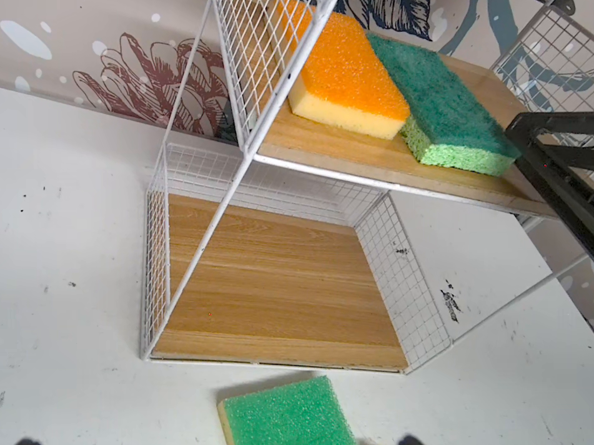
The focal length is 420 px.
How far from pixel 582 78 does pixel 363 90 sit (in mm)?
648

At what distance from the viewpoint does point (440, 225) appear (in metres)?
0.763

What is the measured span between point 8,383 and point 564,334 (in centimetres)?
75.4

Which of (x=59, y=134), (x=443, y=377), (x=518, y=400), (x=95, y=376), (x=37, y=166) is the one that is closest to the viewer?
(x=95, y=376)

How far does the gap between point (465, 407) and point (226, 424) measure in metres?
0.302

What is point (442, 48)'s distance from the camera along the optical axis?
0.665 m

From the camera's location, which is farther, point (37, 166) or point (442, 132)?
point (37, 166)

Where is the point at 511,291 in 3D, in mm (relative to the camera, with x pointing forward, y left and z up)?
(738, -321, -99)

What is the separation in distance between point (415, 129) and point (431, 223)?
49.8 centimetres

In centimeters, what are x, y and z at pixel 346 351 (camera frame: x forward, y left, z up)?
(47.3, -4.8, -12.8)

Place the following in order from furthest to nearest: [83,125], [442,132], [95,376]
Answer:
[83,125] > [95,376] > [442,132]

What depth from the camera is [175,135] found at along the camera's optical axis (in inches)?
22.74

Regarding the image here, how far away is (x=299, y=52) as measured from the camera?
189mm

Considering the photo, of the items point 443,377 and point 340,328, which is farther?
point 443,377

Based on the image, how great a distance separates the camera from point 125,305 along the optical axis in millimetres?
387

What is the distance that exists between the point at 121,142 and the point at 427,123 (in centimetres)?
39.3

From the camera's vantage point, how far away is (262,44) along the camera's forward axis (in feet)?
0.899

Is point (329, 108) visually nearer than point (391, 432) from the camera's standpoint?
Yes

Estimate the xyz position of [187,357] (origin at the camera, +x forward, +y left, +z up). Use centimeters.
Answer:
(38.0, 10.3, -11.7)

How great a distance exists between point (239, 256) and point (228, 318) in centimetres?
8.1

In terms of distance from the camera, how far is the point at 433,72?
0.328 meters

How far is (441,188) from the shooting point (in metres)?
0.281

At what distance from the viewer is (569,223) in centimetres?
28.8
